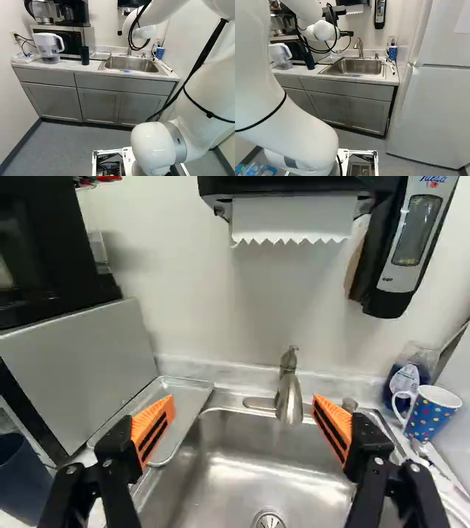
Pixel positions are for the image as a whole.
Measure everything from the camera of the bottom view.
**Which of the soap bottle seen at [405, 383] and the spotted mug seen at [431, 413] is at the front, depth-wise?**
The spotted mug.

**Which of the steel sink seen at [253, 463] and the towel dispenser seen at [289, 186] is at the front, depth-wise?**
The towel dispenser.

**Which of the point at [233, 480] and the point at [385, 460] is at the front, depth-wise?**
The point at [385, 460].

**Which of the point at [283, 482] and the point at [369, 439] is at the front, depth-wise?**
The point at [369, 439].

**Which of the point at [380, 191] and the point at [197, 202] is at the front, depth-wise?**
The point at [380, 191].

